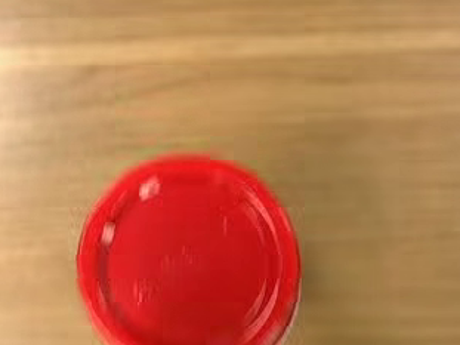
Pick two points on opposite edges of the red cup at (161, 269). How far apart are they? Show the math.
Actual span ~ 6.2 cm
Edge pixels: (79, 269), (299, 269)
Apparent span = 299 - 79 = 220 px
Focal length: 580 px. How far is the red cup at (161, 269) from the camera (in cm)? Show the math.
Depth = focal length * actual span / apparent span = 580 * 6.2 / 220 = 16.3 cm
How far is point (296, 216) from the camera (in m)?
0.273
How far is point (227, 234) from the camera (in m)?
0.161
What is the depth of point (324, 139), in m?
0.277
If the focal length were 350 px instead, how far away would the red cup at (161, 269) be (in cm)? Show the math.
Depth = focal length * actual span / apparent span = 350 * 6.2 / 220 = 9.9 cm
